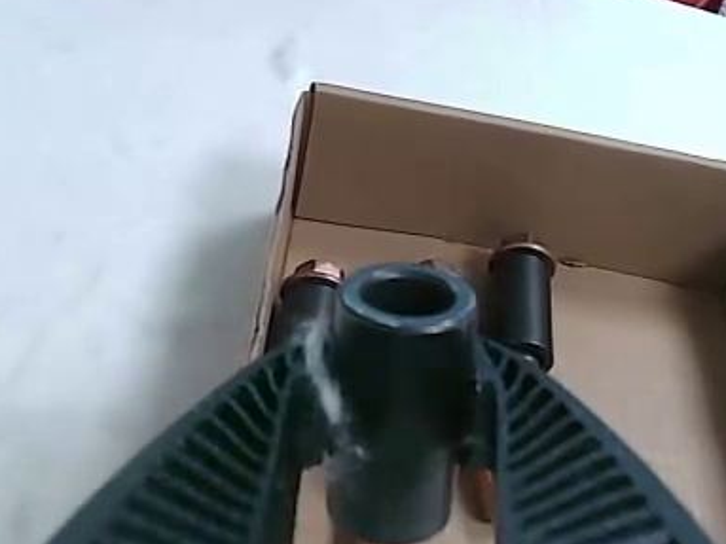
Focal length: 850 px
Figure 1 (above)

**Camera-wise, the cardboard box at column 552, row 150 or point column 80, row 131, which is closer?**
cardboard box at column 552, row 150

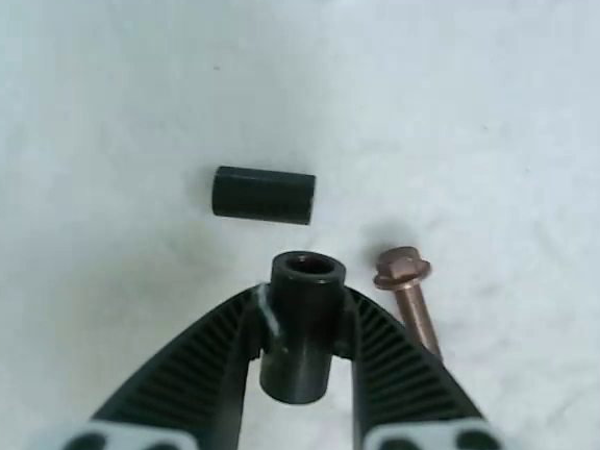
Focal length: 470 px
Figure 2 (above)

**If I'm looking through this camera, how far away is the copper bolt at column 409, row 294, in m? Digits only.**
0.161

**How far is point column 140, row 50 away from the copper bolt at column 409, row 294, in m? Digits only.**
0.125

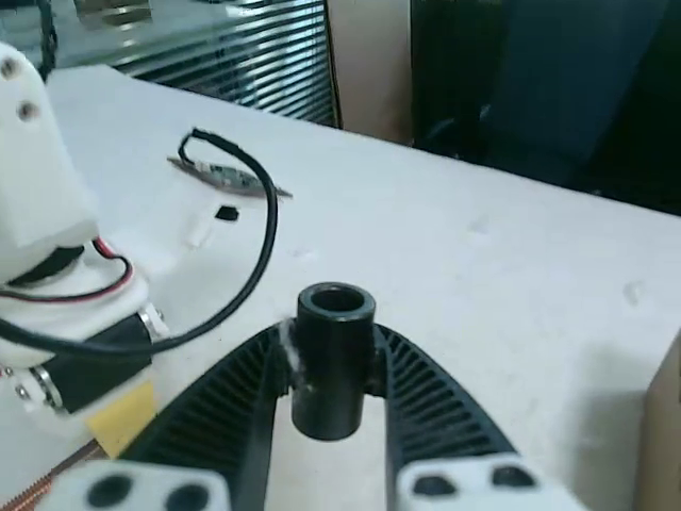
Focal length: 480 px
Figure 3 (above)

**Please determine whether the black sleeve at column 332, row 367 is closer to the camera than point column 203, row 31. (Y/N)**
Y

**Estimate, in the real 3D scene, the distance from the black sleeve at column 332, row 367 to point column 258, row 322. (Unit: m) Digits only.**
0.177

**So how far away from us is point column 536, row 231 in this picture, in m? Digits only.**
0.370

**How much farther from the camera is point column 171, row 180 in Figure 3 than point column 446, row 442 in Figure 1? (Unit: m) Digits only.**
0.287

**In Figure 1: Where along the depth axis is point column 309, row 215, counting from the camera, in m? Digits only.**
0.282

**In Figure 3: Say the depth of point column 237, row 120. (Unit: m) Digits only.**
0.531

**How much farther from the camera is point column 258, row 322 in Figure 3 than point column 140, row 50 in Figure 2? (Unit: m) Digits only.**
0.124

